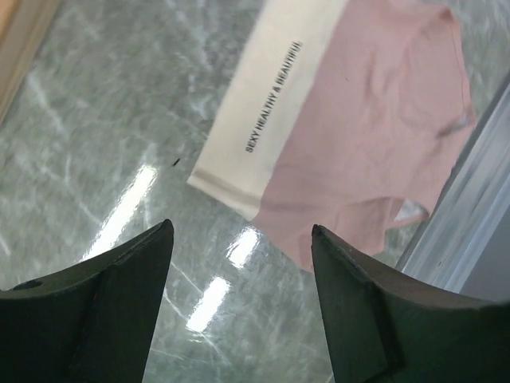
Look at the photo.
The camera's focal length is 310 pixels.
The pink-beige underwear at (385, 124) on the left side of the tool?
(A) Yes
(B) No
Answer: B
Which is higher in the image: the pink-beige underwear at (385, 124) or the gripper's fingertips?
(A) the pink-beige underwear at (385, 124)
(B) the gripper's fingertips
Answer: A
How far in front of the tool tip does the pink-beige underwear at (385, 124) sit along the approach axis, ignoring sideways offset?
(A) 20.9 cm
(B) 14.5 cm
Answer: A
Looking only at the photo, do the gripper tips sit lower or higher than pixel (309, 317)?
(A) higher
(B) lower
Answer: A
